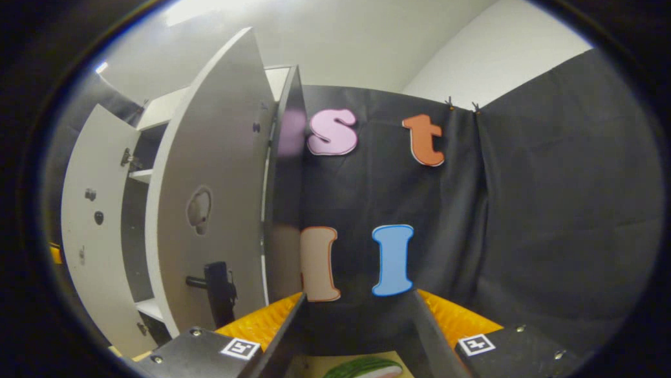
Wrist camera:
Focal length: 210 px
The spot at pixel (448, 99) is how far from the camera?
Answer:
approximately 0.888 m
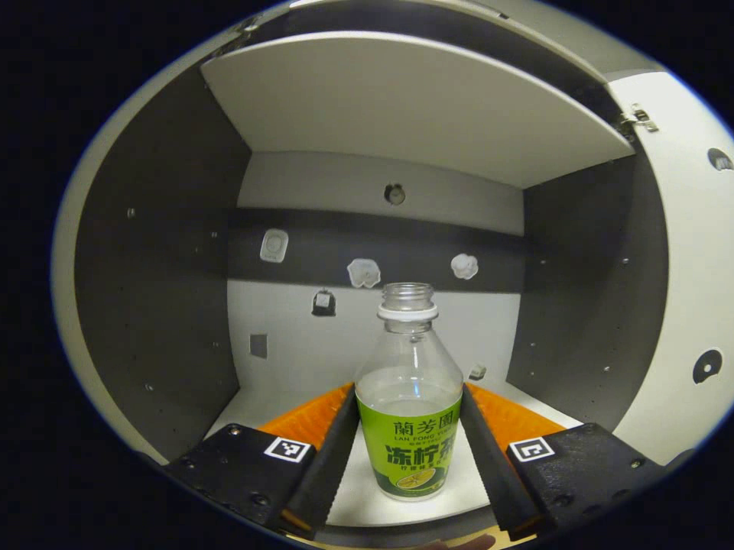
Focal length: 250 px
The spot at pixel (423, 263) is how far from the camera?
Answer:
approximately 0.351 m
